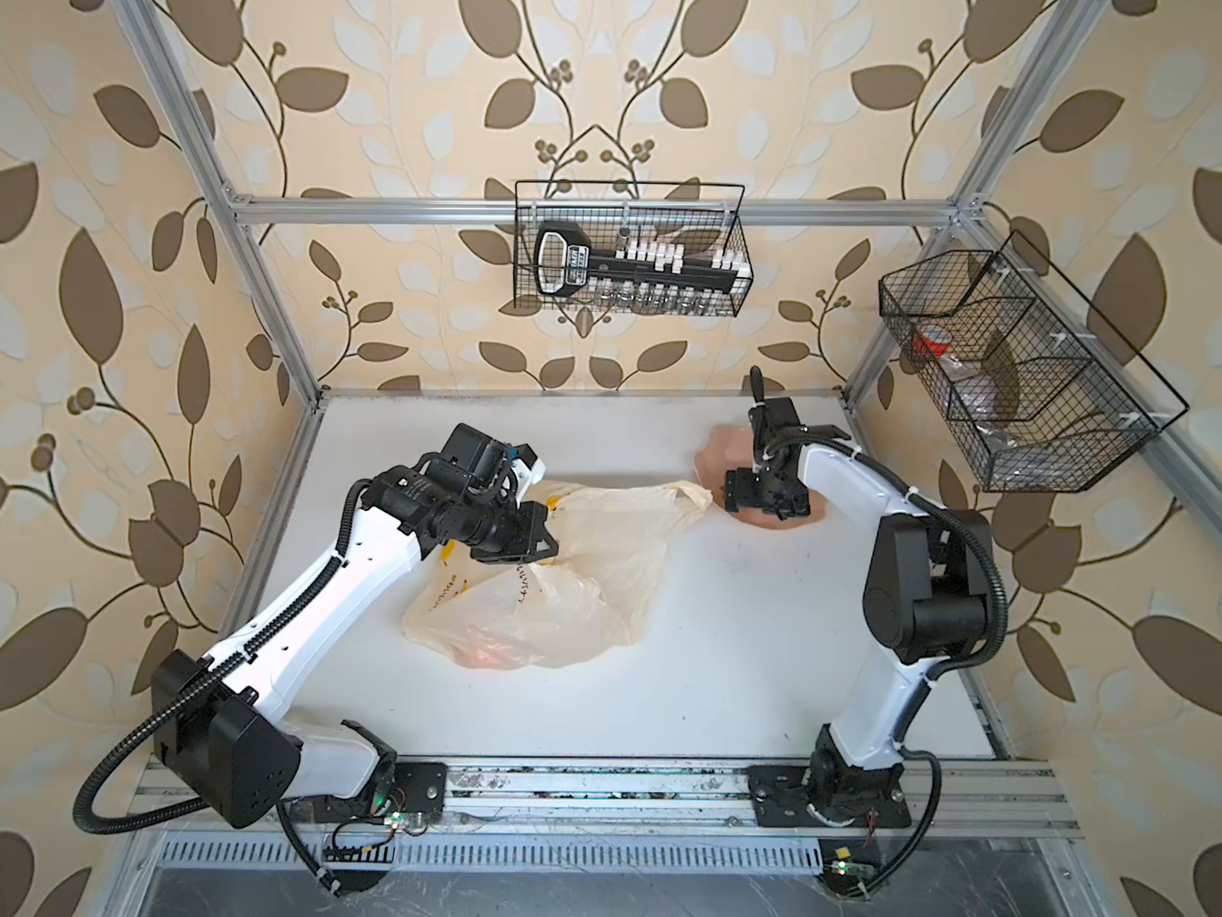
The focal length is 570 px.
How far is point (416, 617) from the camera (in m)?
0.833
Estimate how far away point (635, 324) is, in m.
1.122
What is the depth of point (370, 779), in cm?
64.5
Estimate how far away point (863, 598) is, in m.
0.566
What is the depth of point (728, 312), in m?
0.908
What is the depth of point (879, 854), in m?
0.713
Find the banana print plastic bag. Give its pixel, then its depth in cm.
(577, 604), 71.9 cm
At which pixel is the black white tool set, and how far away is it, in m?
(614, 274), 0.854 m
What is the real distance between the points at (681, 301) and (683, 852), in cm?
76.3
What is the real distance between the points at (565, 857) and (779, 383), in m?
0.978
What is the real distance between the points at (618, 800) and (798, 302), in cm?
90.5
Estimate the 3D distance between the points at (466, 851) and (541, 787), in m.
0.119
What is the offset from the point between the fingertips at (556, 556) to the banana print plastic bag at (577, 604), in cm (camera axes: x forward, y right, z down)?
-2.1, 2.6, 5.8
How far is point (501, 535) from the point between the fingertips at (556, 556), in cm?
12.3
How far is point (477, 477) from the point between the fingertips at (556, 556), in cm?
19.3
